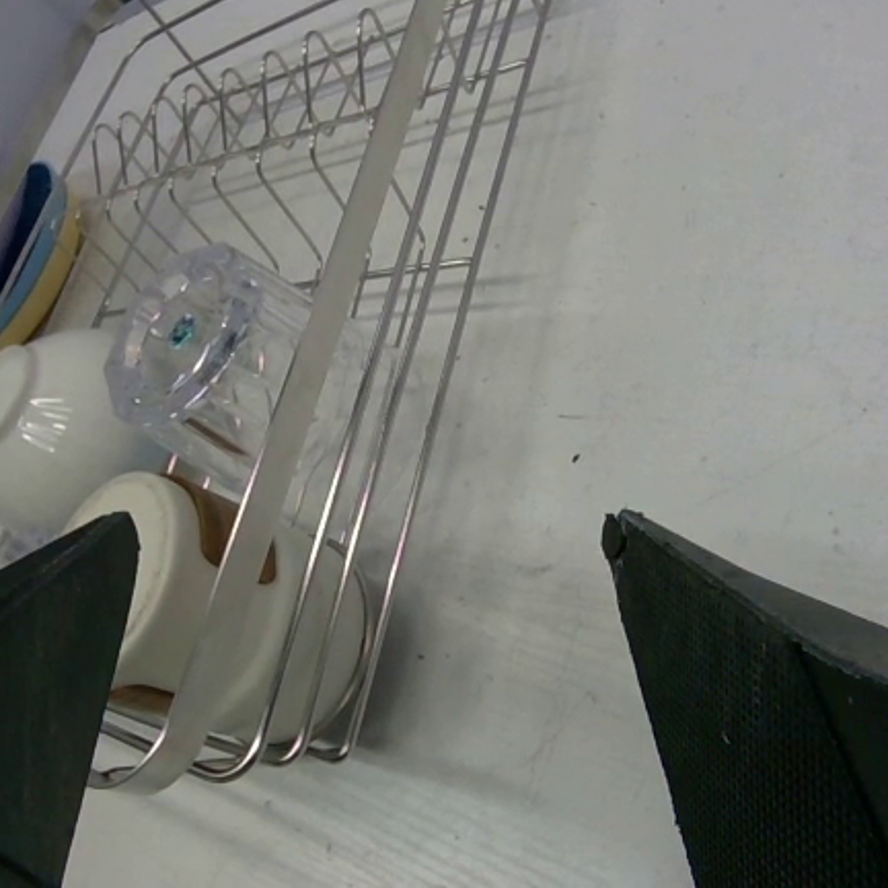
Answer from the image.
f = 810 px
How far ahead of the fingertips is the white bowl at (44, 436), measured along the gripper's pointing direction? Measure in meters. No need to be exact.

0.14 m

If you want to line up with the white bowl at (44, 436), is it a left or a right move?

left

